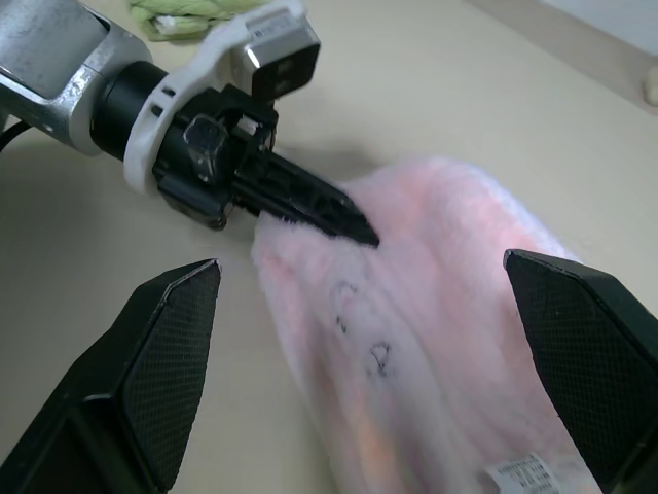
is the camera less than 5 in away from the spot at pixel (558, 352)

Yes.

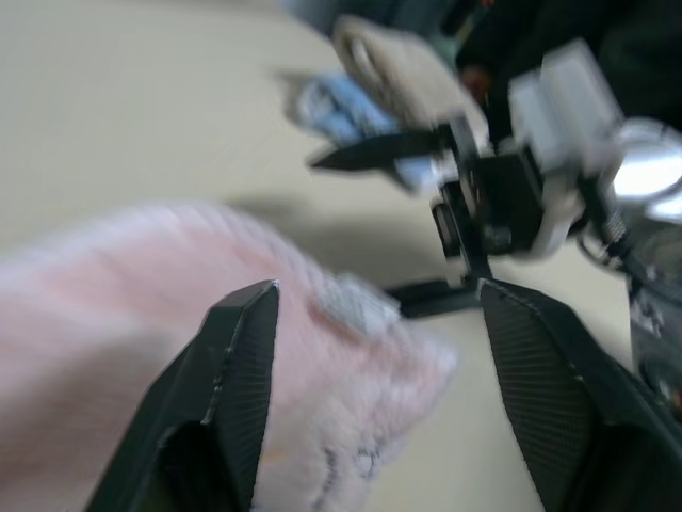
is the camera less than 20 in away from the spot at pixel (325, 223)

Yes.

